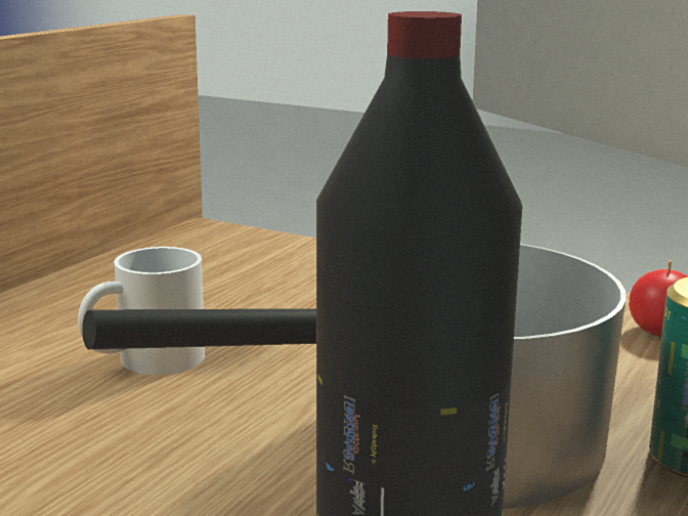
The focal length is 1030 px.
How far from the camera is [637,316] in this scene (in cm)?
90.3

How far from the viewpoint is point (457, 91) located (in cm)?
41.9

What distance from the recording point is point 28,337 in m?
0.897

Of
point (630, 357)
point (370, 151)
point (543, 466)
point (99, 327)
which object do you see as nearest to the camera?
point (370, 151)

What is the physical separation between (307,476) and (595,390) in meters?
0.193

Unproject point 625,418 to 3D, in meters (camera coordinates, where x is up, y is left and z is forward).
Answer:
(-0.118, -0.206, 0.763)

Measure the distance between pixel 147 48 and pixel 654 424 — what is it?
0.698 metres

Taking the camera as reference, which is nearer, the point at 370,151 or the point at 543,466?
the point at 370,151

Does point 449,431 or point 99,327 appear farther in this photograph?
point 99,327

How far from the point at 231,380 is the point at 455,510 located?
0.395 metres

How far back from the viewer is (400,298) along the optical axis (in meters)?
0.414

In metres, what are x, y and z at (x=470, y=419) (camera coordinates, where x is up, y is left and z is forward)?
(-0.068, -0.053, 0.436)

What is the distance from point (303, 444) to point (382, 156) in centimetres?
35.2

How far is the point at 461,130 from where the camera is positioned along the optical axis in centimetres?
41.5

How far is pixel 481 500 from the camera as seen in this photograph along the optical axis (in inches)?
17.88

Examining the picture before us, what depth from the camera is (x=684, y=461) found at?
0.675 m

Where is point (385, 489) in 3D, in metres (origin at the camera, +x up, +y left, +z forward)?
(-0.099, -0.018, 0.442)

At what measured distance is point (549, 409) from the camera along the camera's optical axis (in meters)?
0.628

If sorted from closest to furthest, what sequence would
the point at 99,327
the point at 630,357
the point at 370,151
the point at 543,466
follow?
the point at 370,151 → the point at 99,327 → the point at 543,466 → the point at 630,357

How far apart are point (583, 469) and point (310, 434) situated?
190 mm

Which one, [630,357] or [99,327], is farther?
[630,357]

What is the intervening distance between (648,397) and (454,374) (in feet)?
1.376

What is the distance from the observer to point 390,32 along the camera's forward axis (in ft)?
1.372
